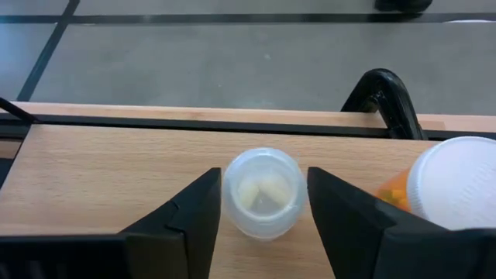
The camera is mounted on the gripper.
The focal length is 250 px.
Tell me the sideways offset of the white cap at (457, 182) relative to the end effector. Report lengths in millimeters. Roughly is fine. Return JSON. Count left as positive.
Answer: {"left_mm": -59}
In this picture, how far from the camera is the white cap at (457, 182)? Report lengths in millimeters. Roughly is fine. Return JSON.
Answer: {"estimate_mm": 82}
